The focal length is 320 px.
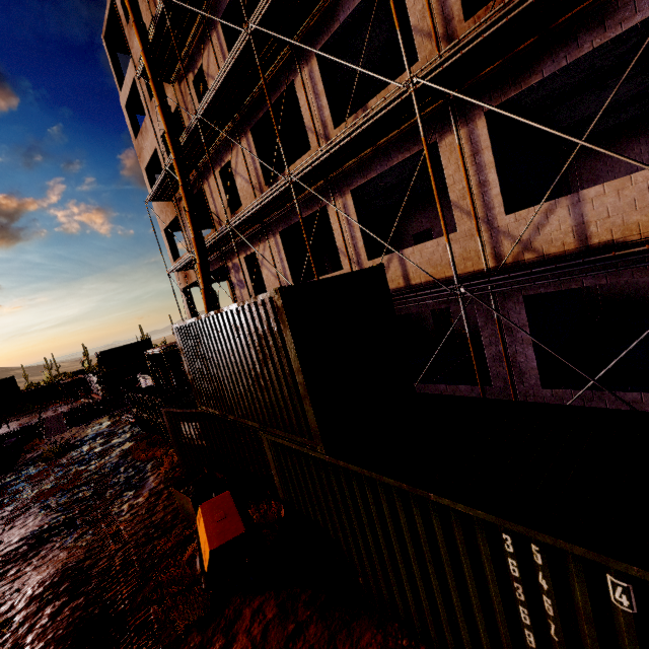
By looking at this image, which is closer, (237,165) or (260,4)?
(260,4)

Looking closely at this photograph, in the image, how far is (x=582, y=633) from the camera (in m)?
2.67

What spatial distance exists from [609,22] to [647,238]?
3.57 metres

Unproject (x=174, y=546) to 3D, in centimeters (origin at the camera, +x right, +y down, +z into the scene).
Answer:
(-357, 528, 774)

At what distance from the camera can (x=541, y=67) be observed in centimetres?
603

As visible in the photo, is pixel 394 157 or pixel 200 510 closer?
pixel 200 510

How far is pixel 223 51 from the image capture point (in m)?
12.4

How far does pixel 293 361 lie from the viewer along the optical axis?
493cm

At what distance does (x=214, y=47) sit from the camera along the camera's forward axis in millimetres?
12727

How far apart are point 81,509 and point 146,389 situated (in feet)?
27.0

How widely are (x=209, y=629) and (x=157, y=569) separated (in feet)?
7.51

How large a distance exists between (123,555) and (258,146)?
13617mm

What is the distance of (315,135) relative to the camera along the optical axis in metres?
9.92

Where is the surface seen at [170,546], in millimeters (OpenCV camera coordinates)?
(-3684, 5313, 7781)

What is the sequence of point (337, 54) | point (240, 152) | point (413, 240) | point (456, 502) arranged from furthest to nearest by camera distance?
point (413, 240), point (240, 152), point (337, 54), point (456, 502)

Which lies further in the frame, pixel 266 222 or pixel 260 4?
pixel 266 222

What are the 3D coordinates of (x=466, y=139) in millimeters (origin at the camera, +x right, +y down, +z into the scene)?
(3173, -4121, 7227)

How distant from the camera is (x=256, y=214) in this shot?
11805 mm

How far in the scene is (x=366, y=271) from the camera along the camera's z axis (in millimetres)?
5977

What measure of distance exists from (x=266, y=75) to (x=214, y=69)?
3952 mm

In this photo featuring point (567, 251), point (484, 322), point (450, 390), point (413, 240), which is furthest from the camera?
point (413, 240)

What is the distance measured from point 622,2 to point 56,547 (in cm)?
1737

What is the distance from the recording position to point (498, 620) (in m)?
3.29
